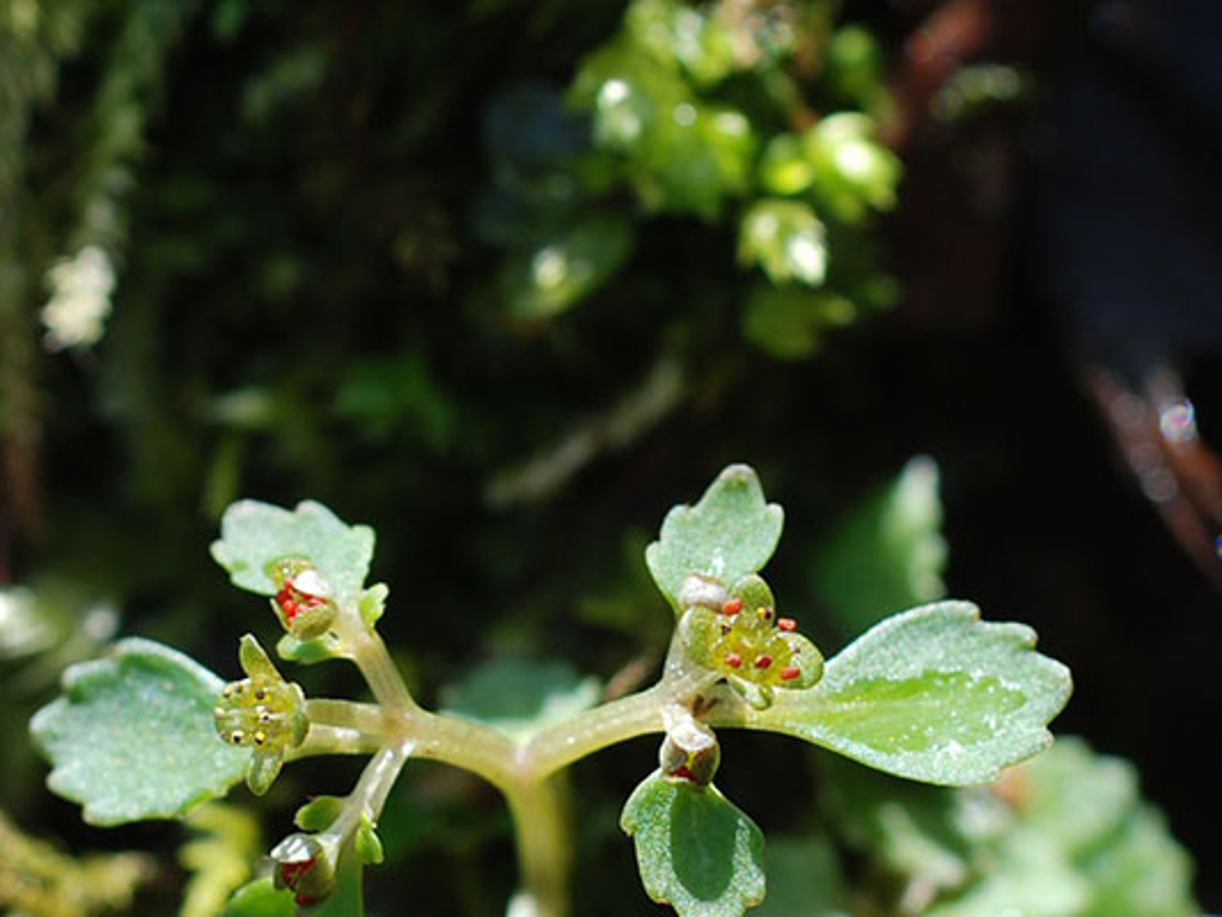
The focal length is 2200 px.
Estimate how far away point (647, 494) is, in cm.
10.3
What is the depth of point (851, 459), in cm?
10.9
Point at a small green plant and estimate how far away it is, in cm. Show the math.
Position in the image: (677, 814)
Endpoints: (90, 814), (1062, 668)
Span in the image = √((1062 - 90)² + (814 - 668)²) = 983 px
Real span ≈ 3.3 cm
Depth = focal length × real span / span in the image = 2200 × 3.3 / 983 = 7.4 cm
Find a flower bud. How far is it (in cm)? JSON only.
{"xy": [262, 716], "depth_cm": 7.4}
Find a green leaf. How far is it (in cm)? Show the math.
Position in the image: (929, 698)
Endpoints: (734, 718), (1069, 684)
Span in the image = √((1069 - 734)² + (718 - 684)²) = 337 px
Real span ≈ 1.1 cm
Depth = focal length × real span / span in the image = 2200 × 1.1 / 337 = 7.2 cm
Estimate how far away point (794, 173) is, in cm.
9.4
